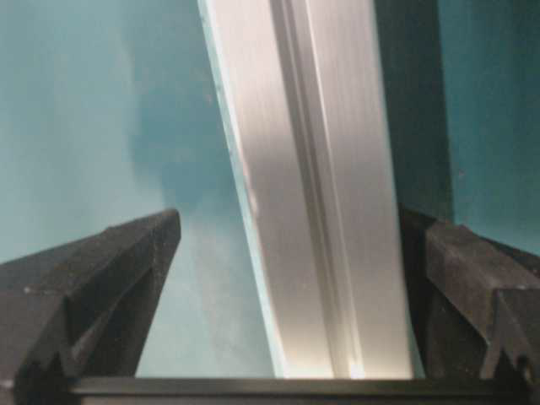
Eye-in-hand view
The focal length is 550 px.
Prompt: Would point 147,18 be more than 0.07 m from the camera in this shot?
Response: yes

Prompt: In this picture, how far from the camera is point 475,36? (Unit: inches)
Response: 6 in

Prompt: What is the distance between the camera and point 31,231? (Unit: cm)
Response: 19 cm

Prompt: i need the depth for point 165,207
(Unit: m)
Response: 0.18 m

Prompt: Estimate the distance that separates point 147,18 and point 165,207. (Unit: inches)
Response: 2 in

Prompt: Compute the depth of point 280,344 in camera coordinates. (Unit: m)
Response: 0.13 m

